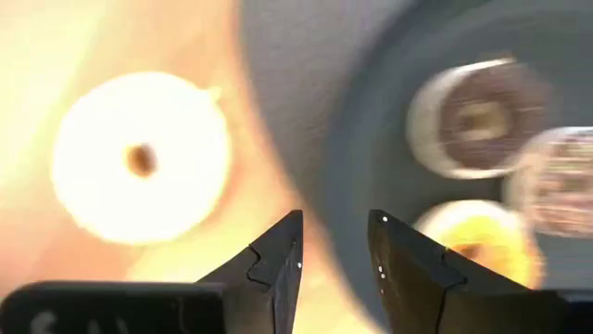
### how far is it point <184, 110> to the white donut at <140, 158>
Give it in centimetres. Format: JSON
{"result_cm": 3}

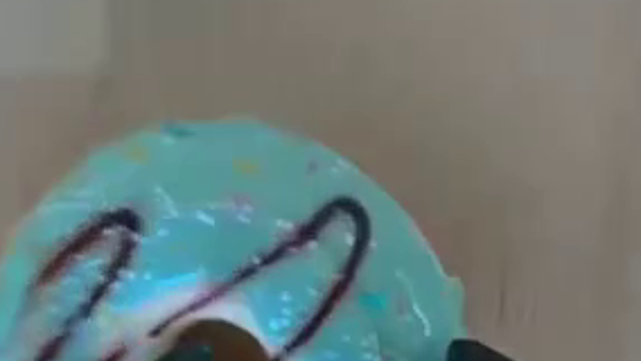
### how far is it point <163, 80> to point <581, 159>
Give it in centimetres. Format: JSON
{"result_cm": 8}

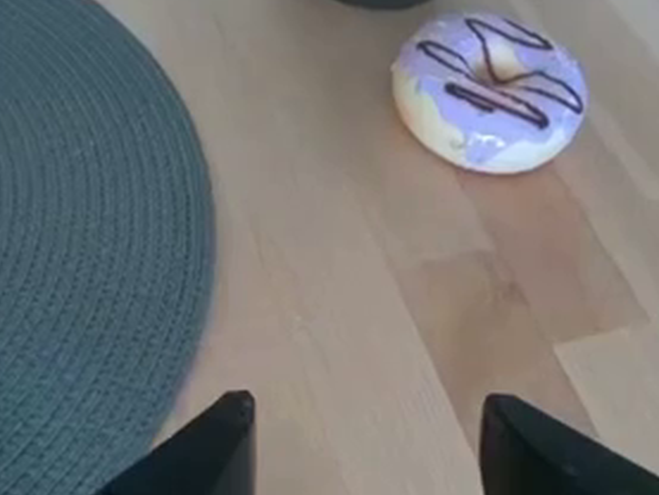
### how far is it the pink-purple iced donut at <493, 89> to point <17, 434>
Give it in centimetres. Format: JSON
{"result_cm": 23}

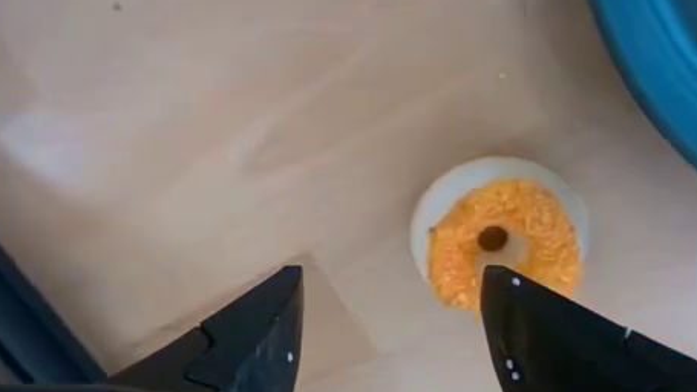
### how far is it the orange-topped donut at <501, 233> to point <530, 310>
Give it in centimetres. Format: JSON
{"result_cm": 6}

